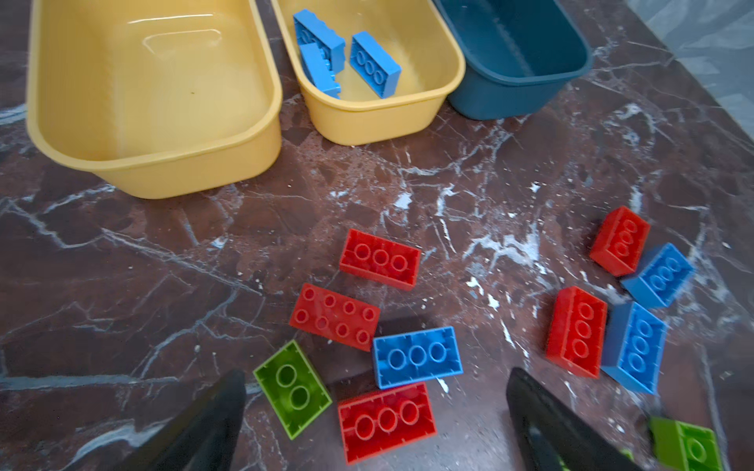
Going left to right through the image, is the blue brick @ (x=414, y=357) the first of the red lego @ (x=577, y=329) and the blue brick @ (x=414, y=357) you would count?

yes

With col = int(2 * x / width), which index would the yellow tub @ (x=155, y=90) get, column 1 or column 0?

column 0

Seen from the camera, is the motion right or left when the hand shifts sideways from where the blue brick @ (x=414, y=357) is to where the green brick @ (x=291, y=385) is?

left

